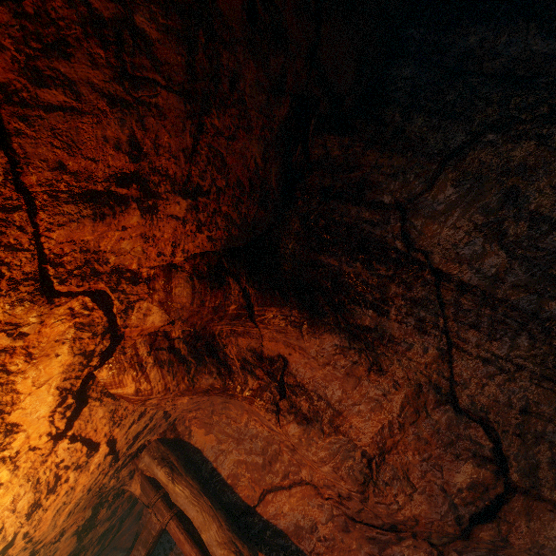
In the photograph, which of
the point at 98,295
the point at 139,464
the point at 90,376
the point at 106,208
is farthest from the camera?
the point at 139,464

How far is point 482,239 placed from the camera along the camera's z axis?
3014 millimetres

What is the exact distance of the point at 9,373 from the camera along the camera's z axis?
6.71 ft

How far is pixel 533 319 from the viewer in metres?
2.90

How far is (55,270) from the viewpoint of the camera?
1.87 meters

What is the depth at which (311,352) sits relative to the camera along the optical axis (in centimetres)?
347

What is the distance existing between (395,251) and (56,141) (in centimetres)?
310

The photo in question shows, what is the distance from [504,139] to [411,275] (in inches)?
60.9

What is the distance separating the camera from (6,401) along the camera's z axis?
2.16 meters

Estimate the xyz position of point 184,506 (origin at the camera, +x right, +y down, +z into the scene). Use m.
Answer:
(-1.11, 2.71, 3.66)

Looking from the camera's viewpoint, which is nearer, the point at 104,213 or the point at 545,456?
the point at 104,213

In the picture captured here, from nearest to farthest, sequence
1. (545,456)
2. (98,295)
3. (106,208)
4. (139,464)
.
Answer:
(106,208), (98,295), (545,456), (139,464)

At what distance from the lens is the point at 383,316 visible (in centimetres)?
344

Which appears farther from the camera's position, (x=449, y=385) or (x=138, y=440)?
(x=138, y=440)

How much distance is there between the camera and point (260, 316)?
332cm

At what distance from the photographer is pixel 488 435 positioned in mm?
3003

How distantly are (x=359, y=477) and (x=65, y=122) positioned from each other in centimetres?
386

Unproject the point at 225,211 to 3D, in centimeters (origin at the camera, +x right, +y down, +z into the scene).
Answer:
(-47, -60, 272)

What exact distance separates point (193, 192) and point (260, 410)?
2.51 m

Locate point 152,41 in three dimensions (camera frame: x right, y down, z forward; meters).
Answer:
(-0.68, -1.29, 1.63)

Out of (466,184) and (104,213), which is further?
(466,184)

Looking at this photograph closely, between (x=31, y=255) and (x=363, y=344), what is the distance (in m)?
2.99

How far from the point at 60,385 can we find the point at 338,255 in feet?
9.76
